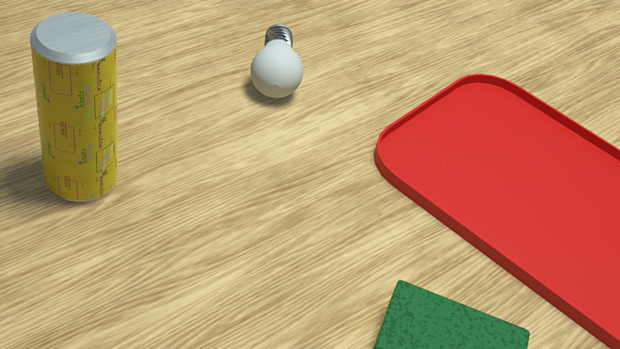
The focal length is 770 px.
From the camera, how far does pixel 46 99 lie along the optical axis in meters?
0.498

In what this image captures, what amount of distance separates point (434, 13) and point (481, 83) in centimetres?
12.2

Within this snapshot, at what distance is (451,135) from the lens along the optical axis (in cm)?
68.8

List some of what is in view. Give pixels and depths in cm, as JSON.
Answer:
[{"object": "can", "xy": [77, 104], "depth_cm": 49.6}, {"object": "bulb", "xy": [277, 64], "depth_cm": 65.4}]

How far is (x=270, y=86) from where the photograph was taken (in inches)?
26.00

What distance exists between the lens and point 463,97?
0.731m

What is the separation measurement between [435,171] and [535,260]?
0.363 feet

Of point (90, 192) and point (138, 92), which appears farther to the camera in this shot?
point (138, 92)

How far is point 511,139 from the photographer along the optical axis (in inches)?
27.52

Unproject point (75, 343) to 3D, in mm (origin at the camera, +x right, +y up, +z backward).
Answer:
(-147, -106, -485)

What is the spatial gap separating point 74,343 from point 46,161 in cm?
13.5

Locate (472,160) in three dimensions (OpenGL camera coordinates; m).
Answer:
(0.141, 0.012, -0.669)

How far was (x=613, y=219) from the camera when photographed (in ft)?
2.124

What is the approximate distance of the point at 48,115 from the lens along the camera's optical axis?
50.7 cm

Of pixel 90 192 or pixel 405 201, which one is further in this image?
pixel 405 201

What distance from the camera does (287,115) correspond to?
673 millimetres

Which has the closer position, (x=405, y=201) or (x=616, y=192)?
(x=405, y=201)

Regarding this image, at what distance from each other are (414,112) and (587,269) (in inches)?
7.86
